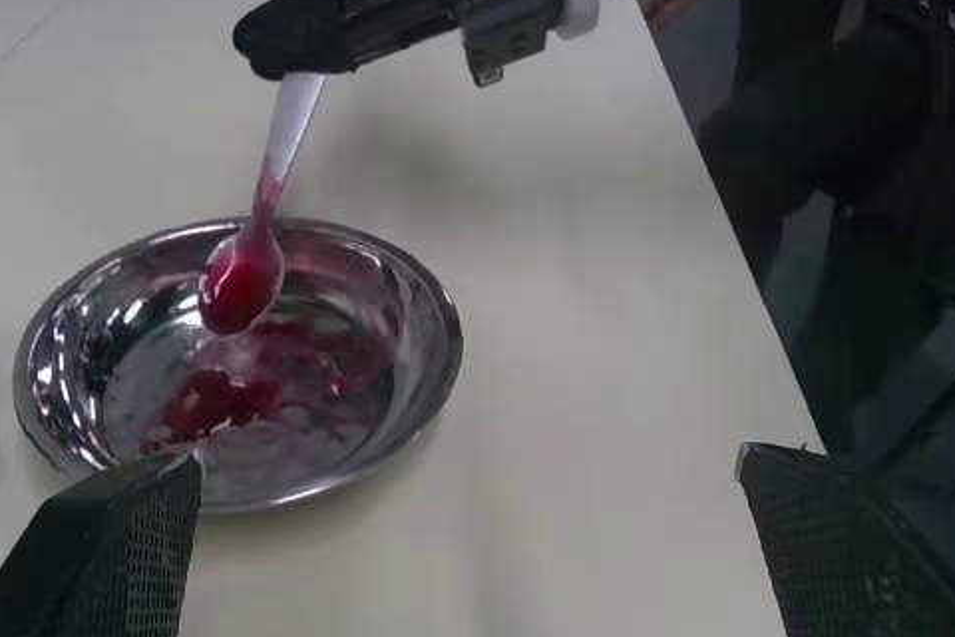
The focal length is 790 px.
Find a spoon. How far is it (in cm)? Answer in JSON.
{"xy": [273, 194], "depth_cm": 27.0}
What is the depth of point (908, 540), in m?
0.069
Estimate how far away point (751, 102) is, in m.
0.928
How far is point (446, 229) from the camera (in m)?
0.330
